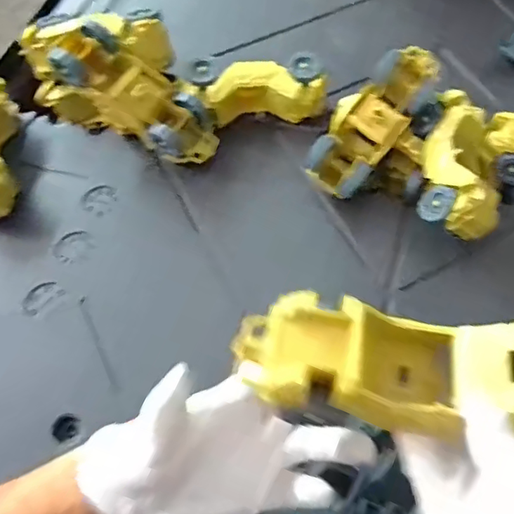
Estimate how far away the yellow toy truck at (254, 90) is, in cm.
59.3
